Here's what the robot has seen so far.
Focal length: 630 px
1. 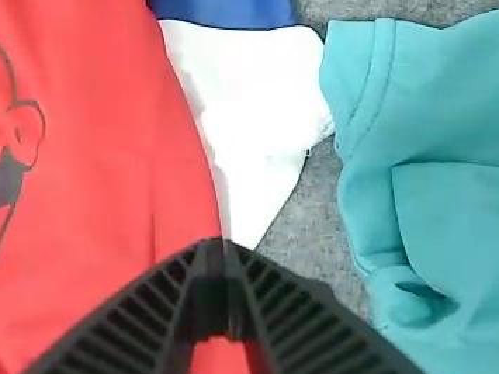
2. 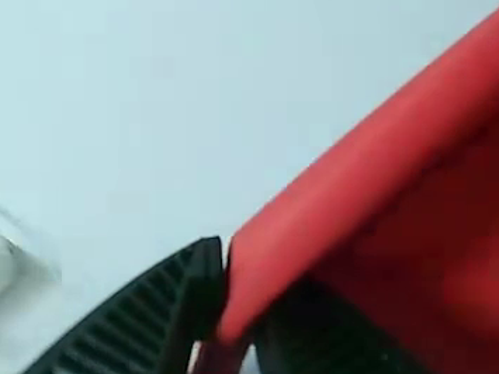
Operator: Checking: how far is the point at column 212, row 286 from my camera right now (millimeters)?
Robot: 120
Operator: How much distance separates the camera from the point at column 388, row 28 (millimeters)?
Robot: 472
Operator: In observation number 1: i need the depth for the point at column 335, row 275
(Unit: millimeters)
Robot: 262
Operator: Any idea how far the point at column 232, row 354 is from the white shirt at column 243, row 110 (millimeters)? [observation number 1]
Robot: 95
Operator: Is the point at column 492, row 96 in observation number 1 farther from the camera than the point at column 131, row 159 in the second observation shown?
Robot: No
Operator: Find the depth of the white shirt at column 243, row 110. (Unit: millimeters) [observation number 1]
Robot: 248
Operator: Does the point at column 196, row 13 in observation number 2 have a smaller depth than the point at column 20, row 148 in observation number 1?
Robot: No
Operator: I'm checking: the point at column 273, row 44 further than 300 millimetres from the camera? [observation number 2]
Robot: Yes
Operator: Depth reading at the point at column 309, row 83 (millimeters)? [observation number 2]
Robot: 488
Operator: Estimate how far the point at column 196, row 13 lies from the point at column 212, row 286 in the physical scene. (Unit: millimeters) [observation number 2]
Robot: 373
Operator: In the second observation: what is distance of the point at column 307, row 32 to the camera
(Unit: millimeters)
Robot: 472
